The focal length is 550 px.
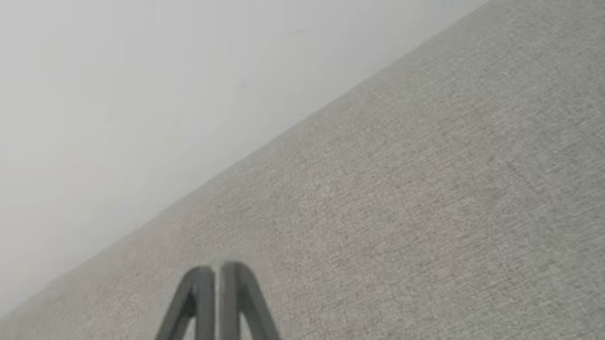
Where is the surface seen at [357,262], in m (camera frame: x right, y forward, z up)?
(0.026, 0.281, -0.046)

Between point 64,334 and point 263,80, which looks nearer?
point 64,334

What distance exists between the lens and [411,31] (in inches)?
23.66

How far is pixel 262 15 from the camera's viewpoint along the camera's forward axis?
22.16 inches

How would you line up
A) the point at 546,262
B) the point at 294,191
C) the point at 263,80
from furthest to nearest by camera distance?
the point at 263,80 → the point at 294,191 → the point at 546,262

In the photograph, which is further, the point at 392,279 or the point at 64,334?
the point at 64,334

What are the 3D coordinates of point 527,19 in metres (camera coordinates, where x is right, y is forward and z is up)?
(0.136, 0.368, 0.092)

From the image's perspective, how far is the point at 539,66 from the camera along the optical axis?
32.3 cm

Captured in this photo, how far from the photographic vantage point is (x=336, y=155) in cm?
36.8

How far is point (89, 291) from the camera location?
1.422 feet

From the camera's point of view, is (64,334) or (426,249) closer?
(426,249)

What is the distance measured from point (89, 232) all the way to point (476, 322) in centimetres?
46.8

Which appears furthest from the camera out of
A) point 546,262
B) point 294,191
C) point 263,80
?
point 263,80

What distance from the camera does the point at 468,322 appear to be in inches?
8.95

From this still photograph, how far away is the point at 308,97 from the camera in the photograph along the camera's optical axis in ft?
2.00

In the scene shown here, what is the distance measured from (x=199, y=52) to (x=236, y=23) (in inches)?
1.86

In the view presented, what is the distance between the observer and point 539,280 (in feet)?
0.74

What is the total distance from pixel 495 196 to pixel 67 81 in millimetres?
433

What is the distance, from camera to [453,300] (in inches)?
9.36

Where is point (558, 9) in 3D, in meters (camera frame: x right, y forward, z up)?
(0.150, 0.358, 0.095)

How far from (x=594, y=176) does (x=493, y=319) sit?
7.5 centimetres

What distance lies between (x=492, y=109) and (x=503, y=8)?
0.12 metres

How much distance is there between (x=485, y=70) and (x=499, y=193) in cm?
10.9
